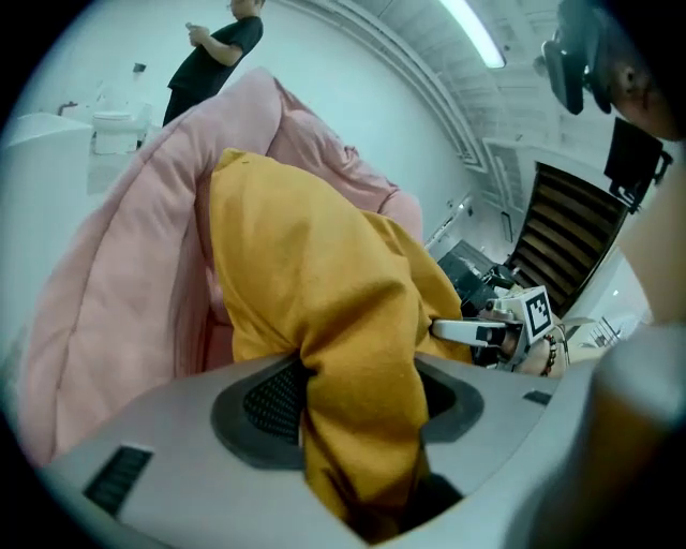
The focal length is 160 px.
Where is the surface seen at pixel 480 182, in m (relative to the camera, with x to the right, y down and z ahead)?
(2.933, -1.965, 2.651)

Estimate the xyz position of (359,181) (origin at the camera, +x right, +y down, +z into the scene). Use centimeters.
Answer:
(3.6, -24.1, 39.4)

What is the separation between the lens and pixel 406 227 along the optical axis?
470mm

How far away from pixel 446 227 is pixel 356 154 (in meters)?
3.521

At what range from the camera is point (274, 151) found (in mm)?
271

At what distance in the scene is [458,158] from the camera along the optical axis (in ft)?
7.318

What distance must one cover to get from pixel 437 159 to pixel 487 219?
97.14 inches

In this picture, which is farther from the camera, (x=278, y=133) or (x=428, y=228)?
(x=428, y=228)

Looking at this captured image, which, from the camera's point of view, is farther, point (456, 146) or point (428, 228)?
point (428, 228)

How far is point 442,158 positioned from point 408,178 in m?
0.773

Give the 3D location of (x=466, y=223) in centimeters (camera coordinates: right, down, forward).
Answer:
(283.8, -116.1, 321.0)

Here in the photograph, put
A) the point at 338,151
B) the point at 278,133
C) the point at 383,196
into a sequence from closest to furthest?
the point at 278,133 < the point at 338,151 < the point at 383,196

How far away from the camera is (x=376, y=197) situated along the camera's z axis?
0.452 metres

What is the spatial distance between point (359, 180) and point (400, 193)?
18.9cm

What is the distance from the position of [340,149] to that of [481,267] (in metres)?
1.765

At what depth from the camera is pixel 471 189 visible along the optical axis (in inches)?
106.14

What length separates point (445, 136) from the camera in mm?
1953

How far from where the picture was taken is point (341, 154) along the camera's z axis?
34.2 centimetres

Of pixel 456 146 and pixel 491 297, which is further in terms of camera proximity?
pixel 456 146

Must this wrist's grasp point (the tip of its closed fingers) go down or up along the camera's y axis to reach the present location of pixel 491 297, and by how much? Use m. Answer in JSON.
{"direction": "down", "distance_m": 0.102}

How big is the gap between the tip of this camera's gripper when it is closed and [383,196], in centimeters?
47.4

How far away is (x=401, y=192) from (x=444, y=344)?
1.612 feet

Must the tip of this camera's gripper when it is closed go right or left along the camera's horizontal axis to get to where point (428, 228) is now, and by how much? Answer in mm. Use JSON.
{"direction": "right", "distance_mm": 1683}

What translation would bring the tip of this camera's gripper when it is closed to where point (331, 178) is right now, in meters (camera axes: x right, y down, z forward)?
(-0.042, -0.278, 0.242)

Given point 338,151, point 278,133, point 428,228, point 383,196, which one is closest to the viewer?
point 278,133

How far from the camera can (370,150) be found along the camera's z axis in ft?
6.308

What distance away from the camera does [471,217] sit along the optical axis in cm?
312.8
